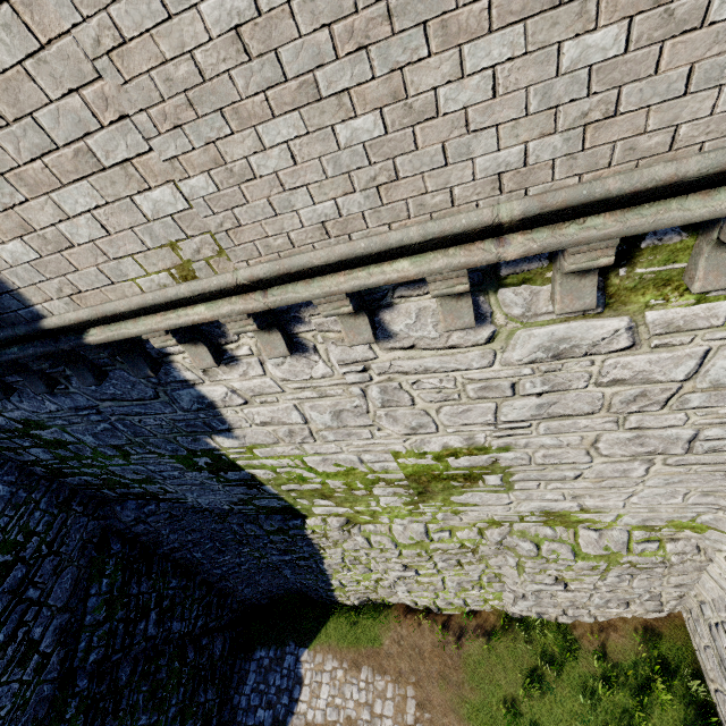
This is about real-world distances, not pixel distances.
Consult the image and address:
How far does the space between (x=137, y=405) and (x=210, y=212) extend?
14.8 ft

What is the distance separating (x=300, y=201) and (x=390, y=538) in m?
9.11

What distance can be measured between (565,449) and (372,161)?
16.8 ft

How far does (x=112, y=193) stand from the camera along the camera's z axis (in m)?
2.45

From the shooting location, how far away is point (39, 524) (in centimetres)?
902

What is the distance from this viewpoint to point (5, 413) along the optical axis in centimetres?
656

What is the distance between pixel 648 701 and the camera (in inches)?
359

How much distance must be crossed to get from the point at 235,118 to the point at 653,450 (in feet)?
21.0

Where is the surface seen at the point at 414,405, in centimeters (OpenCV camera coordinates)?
(71, 58, 496)

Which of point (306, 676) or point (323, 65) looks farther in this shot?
point (306, 676)

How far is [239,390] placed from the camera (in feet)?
16.9

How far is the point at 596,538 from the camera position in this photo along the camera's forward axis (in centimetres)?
789

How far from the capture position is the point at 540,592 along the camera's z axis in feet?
32.4

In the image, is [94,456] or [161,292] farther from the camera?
[94,456]

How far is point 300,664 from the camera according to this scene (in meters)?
12.2

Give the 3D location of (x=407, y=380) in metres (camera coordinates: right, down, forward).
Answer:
(0.56, 0.22, 4.54)

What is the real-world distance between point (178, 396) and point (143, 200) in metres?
3.61

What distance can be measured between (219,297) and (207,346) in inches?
47.6

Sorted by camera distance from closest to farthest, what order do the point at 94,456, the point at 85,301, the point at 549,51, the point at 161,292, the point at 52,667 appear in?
the point at 549,51 < the point at 161,292 < the point at 85,301 < the point at 94,456 < the point at 52,667

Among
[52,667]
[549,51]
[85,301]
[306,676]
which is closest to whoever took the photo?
[549,51]

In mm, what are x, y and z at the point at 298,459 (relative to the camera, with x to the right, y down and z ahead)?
(-1198, 1813, 6785)

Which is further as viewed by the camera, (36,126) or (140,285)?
(140,285)

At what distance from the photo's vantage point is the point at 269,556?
11.5m
